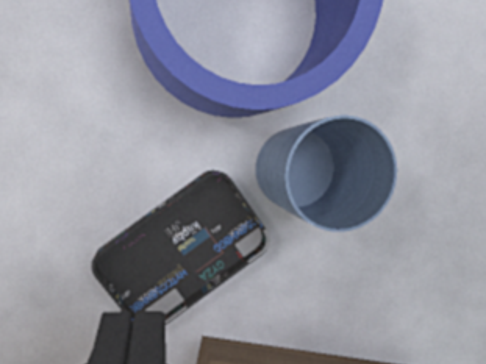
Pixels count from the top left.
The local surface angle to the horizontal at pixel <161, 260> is 0 deg.
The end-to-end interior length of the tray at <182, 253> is 7.3 cm.
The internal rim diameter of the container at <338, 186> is 4.1 cm.
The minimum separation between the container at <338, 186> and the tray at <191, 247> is 0.9 cm.
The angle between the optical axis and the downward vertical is 13 deg.
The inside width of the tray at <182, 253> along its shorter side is 4.3 cm.
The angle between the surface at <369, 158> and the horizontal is 88 deg.
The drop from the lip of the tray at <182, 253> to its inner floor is 0.9 cm.
